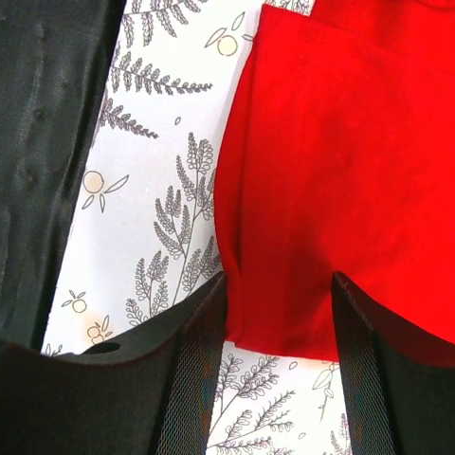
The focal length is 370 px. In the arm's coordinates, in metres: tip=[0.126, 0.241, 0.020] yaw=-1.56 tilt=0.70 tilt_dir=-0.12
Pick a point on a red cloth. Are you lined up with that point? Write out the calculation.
Red cloth: at (403, 154)
Where the gripper would land if it went straight down: (278, 277)
Offset right in the image ≈ 0.050 m
Offset up in the image ≈ 0.049 m
Image right, in the arm's axes = (cos(yaw), sin(yaw)) = (cos(-1.56), sin(-1.56)) = (0.011, -1.000)
Image up, in the arm's axes = (-sin(yaw), cos(yaw)) = (1.000, 0.011)
Move = offset right * image right + offset up * image up = 0.050 * (0.011, -1.000) + 0.049 * (1.000, 0.011) = (0.050, -0.049) m
Goal = tip + move = (0.126, 0.241) + (0.050, -0.049) = (0.176, 0.192) m
Length of the move = sqrt(0.050^2 + (-0.049)^2) = 0.070 m
Lined up (within 0.02 m)? 0.070 >= 0.02, so no
